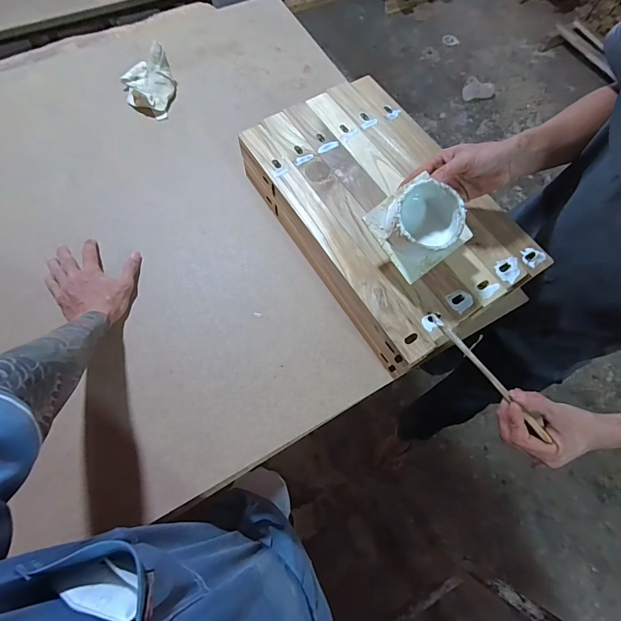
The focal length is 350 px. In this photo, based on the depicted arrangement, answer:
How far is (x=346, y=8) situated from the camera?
2124mm

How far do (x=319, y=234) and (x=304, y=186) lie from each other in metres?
0.087

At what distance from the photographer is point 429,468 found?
132.2 centimetres

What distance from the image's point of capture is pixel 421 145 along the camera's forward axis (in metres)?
0.579

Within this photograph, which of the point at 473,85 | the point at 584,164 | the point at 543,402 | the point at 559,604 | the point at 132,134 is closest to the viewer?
the point at 543,402

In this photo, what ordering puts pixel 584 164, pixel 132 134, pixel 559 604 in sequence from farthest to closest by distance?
pixel 559 604 → pixel 132 134 → pixel 584 164

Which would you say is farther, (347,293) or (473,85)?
(473,85)

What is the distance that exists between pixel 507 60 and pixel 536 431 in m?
2.640

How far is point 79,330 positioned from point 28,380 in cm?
14.0

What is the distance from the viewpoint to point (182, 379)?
0.517m

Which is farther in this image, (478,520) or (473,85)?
(473,85)

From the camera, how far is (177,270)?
580 mm

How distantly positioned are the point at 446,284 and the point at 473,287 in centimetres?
3.6

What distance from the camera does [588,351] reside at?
0.653 meters

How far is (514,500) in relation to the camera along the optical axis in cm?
127.4

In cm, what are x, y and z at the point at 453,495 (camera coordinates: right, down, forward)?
(52.7, 68.5, 129.4)

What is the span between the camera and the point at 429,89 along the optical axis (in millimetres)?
1955

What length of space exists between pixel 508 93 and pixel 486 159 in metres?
2.035

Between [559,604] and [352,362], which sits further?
[559,604]

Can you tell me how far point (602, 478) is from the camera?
52.83 inches

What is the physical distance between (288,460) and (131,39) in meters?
1.297

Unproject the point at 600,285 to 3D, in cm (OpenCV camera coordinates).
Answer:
(41.0, -3.5, 49.5)

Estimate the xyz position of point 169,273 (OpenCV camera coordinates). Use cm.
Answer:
(-23.4, -6.0, 57.8)
